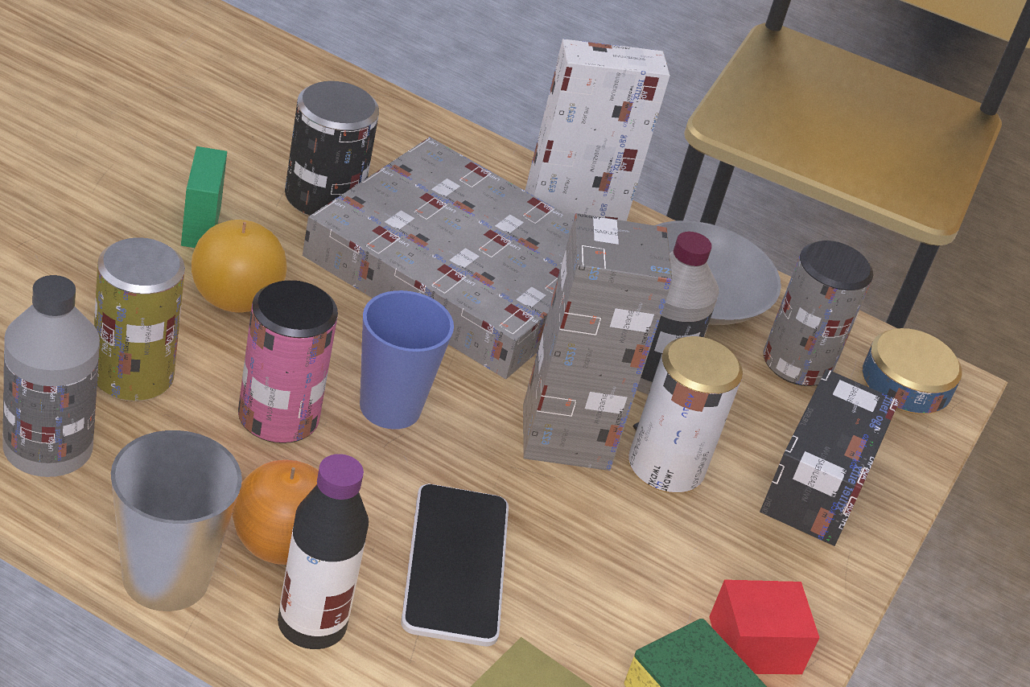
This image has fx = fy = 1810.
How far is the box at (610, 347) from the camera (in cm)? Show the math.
Real size ≈ 8.7 cm
Endpoints: (544, 329), (646, 357)
Size in pixels = √((646 − 544)² + (357 − 329)²) = 106 px
Distance = focal length × real size ÷ size in pixels = 1810 × 8.7 ÷ 106 = 148.6 cm
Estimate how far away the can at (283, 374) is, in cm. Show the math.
Real size ≈ 13.3 cm
Endpoints: (272, 442), (299, 281)
Size in pixels = √((299 − 272)² + (442 − 281)²) = 163 px
Distance = focal length × real size ÷ size in pixels = 1810 × 13.3 ÷ 163 = 147.7 cm
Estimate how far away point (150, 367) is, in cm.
142.5
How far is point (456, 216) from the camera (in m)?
1.639
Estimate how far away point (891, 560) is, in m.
1.483
